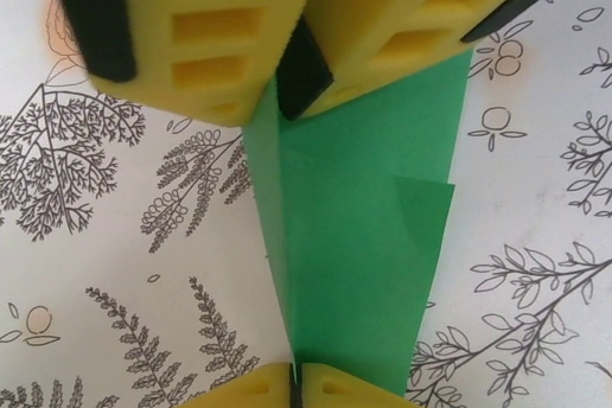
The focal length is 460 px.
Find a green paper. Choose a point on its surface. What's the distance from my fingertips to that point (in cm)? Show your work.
Where the fingertips would meet: at (296, 386), depth ~ 9.4 cm
Green paper: at (352, 193), depth ~ 10.2 cm
Forward = object depth - fingertip depth = 10.2 - 9.4 = 0.8 cm
Right of the fingertips ~ 1.3 cm
Down from the fingertips ~ -4.0 cm
Straight-line distance = sqrt(forward**2 + right**2 + down**2) = sqrt(0.8**2 + 1.3**2 + (-4.0)**2) = 4.3 cm
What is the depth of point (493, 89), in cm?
10.2
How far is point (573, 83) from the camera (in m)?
0.10
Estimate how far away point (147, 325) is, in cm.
11.0
